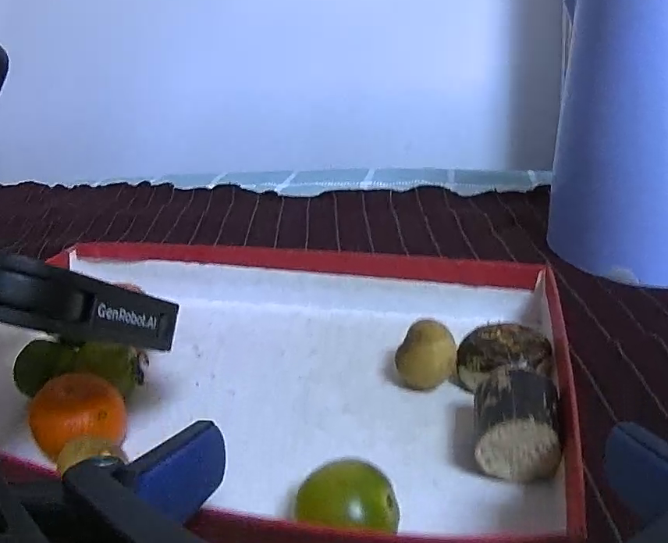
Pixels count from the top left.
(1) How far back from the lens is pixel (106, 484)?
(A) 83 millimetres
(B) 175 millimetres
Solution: A
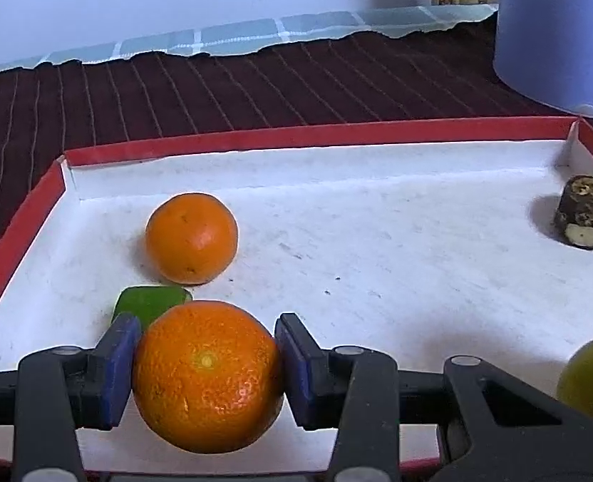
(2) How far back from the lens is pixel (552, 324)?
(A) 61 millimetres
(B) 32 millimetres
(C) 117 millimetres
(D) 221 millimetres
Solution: D
